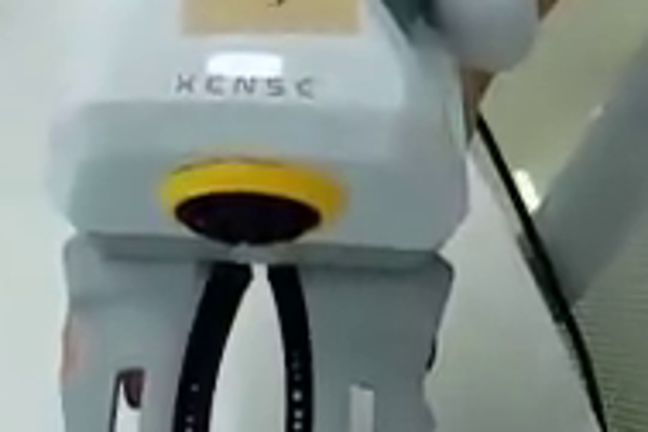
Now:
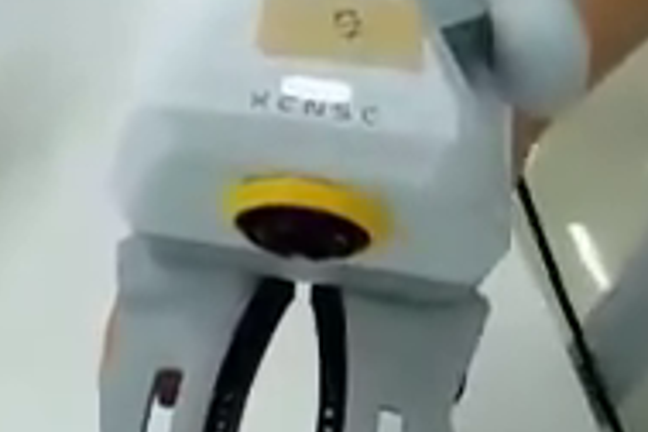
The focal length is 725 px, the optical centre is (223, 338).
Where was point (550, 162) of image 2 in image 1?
[496, 102]
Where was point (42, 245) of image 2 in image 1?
out of view
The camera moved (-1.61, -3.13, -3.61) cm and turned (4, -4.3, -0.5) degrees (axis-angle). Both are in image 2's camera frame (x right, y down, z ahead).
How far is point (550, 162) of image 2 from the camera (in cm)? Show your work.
Same point in image 1: (496, 102)
Lens distortion: too large to triangulate
Depth ~ 212.6 cm
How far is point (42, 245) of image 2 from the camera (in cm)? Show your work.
Same point in image 1: out of view, so can't triangulate
Depth ~ 51.2 cm
